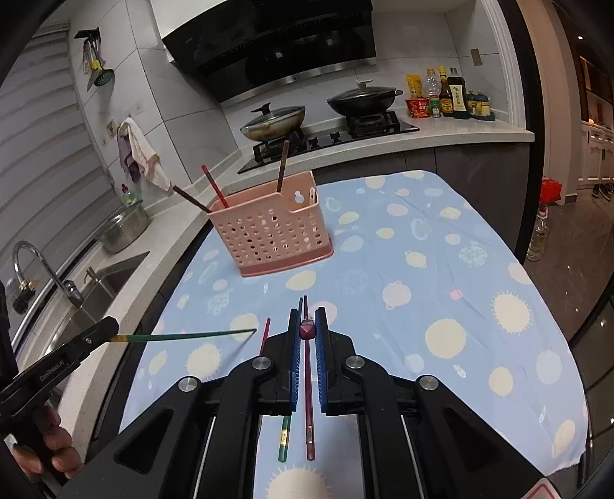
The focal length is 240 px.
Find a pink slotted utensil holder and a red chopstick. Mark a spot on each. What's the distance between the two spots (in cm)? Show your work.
Pink slotted utensil holder: pixel (271, 231), depth ≈ 38.5 cm
Red chopstick: pixel (203, 167), depth ≈ 38.9 cm
Offset across the image ≈ 18.4 cm
Depth offset = 38.9 − 38.5 = 0.4 cm
Distance = √(offset across the image² + depth offset²) = √(18.4² + 0.4²) = 18.4 cm
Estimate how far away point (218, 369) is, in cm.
29.5
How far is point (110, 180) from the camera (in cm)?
82.6
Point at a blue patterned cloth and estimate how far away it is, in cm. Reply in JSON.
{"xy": [427, 291], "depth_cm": 29.8}
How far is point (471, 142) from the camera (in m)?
0.64
